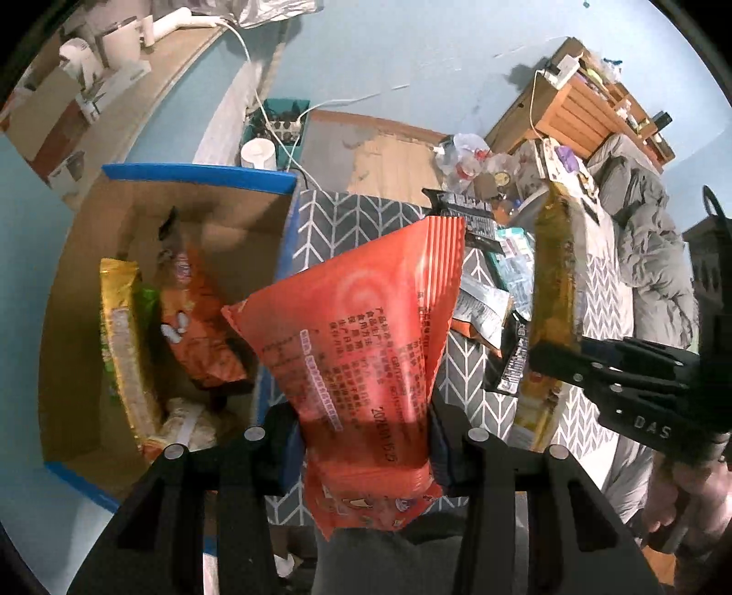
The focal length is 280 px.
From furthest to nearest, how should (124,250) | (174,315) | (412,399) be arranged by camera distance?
(124,250) > (174,315) > (412,399)

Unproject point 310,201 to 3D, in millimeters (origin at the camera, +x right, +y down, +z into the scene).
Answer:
(-59, -126, 309)

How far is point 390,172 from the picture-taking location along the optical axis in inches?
45.93

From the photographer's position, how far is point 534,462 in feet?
0.202

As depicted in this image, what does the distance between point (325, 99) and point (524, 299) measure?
1241 millimetres

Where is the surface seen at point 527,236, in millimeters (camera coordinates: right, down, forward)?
(253, -110, 366)

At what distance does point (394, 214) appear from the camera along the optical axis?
328 millimetres

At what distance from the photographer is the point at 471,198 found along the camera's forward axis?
33.5 cm

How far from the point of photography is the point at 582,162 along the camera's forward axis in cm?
88.3

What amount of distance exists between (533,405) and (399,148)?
53.55 inches

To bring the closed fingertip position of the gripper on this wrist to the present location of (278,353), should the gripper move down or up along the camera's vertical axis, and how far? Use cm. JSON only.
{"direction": "up", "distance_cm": 2.0}

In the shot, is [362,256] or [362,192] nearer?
[362,256]

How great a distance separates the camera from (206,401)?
0.765 feet

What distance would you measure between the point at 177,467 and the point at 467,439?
0.083 m

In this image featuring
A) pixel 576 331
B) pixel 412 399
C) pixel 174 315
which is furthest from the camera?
pixel 174 315

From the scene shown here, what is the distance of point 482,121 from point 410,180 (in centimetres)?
53.1

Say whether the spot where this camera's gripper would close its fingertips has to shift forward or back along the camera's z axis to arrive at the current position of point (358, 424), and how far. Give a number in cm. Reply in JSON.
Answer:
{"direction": "back", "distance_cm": 4.5}

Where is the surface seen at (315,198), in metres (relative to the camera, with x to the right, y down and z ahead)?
(-0.053, -0.129, 0.311)

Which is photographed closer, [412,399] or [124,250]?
[412,399]

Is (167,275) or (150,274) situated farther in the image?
(150,274)

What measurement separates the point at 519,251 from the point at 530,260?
2.1 centimetres

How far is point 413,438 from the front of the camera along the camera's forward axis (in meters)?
0.086

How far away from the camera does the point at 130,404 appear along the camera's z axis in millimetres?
171

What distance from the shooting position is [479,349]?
1.040 ft

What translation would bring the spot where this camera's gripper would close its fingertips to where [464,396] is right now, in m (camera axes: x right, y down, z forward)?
(0.120, 0.067, 0.170)

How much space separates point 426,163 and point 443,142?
19.9cm

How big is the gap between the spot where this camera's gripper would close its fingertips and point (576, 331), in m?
0.129
